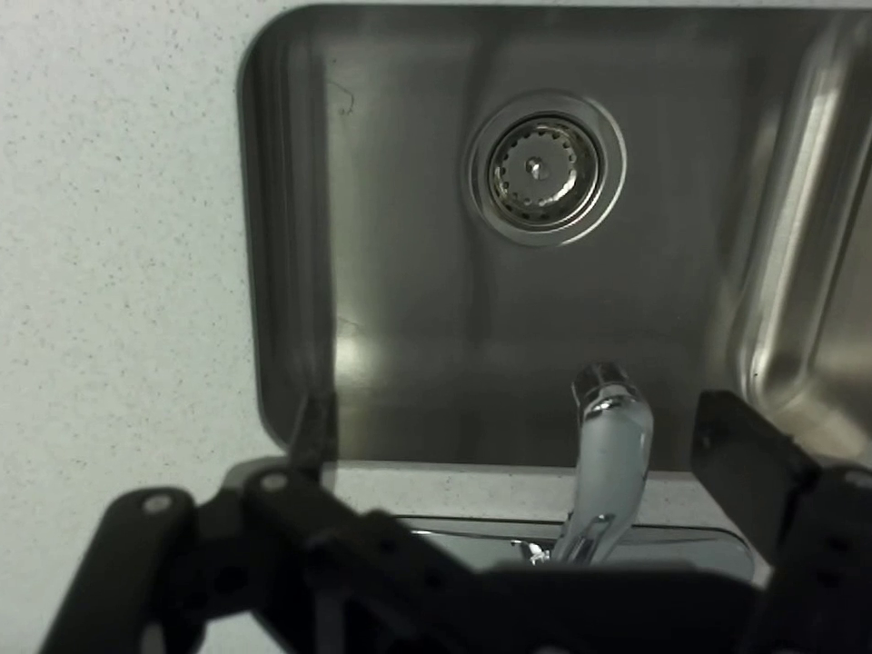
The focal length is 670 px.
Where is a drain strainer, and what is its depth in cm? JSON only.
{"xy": [548, 155], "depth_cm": 50.3}
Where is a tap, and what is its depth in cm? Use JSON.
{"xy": [612, 405], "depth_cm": 23.3}
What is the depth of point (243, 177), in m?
0.356
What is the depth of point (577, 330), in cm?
54.3
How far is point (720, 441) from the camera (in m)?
0.146
